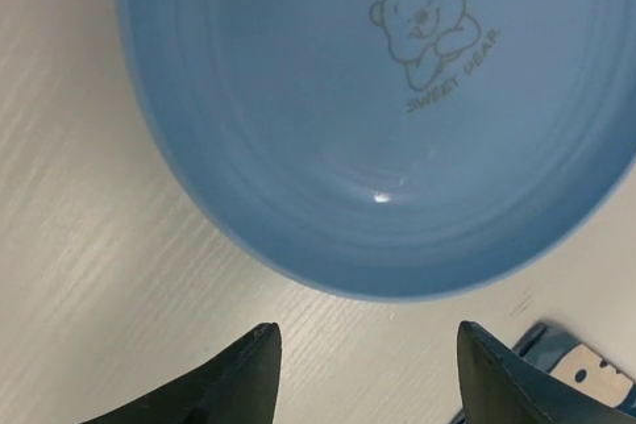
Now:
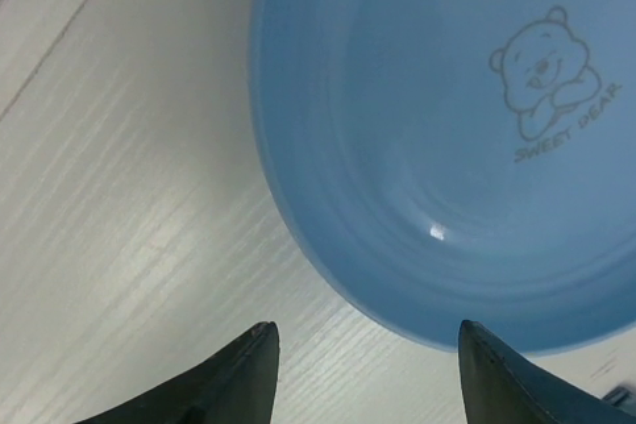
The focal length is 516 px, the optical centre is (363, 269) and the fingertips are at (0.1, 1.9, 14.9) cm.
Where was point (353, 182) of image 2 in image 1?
[256, 149]
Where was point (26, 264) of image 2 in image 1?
out of view
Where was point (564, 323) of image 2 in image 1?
[475, 262]
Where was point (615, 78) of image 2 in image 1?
[493, 24]
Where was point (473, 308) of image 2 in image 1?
[398, 257]
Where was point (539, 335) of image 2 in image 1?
[458, 275]
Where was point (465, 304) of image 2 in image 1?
[389, 255]
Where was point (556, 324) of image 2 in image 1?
[468, 264]
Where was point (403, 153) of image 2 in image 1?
[302, 117]
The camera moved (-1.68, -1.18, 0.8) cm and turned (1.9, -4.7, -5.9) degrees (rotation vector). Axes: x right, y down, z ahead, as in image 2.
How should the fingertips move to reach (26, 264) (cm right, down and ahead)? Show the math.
Same point in image 1: out of view, so can't triangulate
Depth ≈ 18.1 cm
Right of the camera ≈ -12.0 cm
Down from the camera ≈ -0.2 cm
From the fingertips = (right, down, depth) − fingertips = (-12.0, -0.2, 18.1) − (0.1, 1.9, 14.9) = (-12.1, -2.1, 3.2) cm
Between the fingers? no
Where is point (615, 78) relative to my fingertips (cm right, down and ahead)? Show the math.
Same point in image 1: (493, 24)
Lens distortion: small
Corrected for the turn = (493, 24) rotated by (-1.9, 4.7, 5.9) degrees = (561, 55)
Shift in x = 561 − 615 = -54 px
Pixels from centre = 561 − 363 = 198 px
Depth = (focal length × move right − pixels from centre × move ahead) / shift = (516 × (-1.68) − 198 × 0.8) / (-54) = (-866.88 − 158.4) / (-54) = -1025.28 / (-54) = 19.0 cm
Right of the camera = (x − centre x) × depth / focal length = (615 − 363) × 19.0 / 516 = 9.3 cm
Down from the camera = (y − centre y) × depth / focal length = (78 − 269) × 19.0 / 516 = -7.0 cm
From the fingertips = (right, down, depth) − fingertips = (9.3, -7.0, 19.0) − (0.1, 1.9, 14.9) = (9.2, -8.9, 4.1) cm
Between the fingers? no
